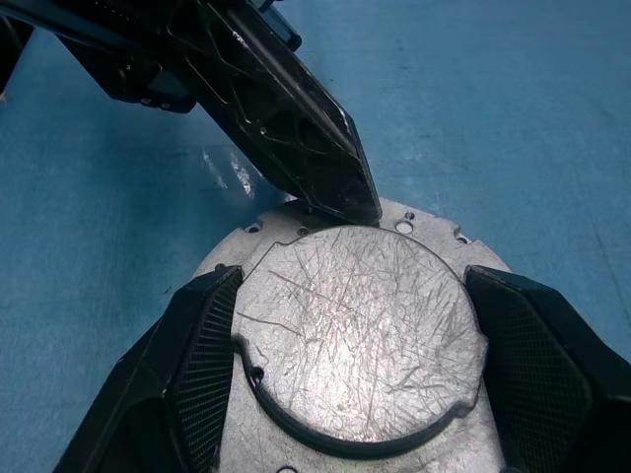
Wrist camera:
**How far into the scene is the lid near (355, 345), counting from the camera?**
about 8.4 centimetres

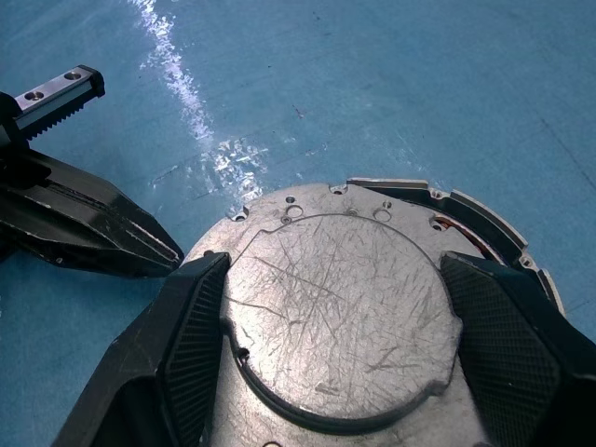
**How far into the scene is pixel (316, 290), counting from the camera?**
about 9.1 centimetres

